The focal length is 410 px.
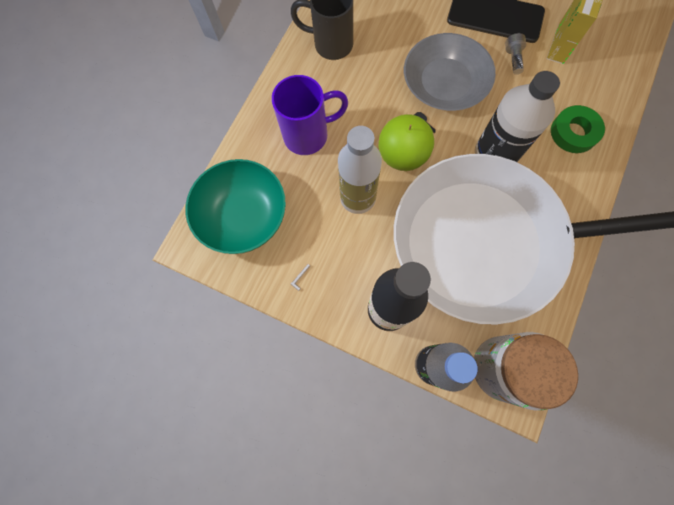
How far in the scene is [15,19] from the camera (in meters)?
1.867

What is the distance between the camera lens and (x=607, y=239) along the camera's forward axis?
4.981 feet

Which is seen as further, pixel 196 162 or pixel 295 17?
pixel 196 162

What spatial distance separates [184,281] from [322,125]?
1.130 m

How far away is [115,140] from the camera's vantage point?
1692mm

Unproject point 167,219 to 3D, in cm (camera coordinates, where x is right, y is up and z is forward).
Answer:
(-66.6, 13.0, 159.6)

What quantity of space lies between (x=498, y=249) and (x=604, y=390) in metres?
1.153

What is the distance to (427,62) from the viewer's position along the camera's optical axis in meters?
0.666

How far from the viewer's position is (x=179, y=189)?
162.6cm

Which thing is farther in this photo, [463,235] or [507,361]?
[463,235]

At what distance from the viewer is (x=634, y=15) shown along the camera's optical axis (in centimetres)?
68.2

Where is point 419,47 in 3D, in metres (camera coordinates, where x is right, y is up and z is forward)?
(0.132, 0.330, 0.655)

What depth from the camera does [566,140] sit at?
0.608m

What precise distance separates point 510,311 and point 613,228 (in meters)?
0.175

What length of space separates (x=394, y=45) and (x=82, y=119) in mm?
1585

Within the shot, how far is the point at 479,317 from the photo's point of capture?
531mm

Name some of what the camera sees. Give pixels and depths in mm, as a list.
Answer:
- pan [494,236]: 590 mm
- box [573,29]: 600 mm
- bottle [520,118]: 501 mm
- phone [498,17]: 680 mm
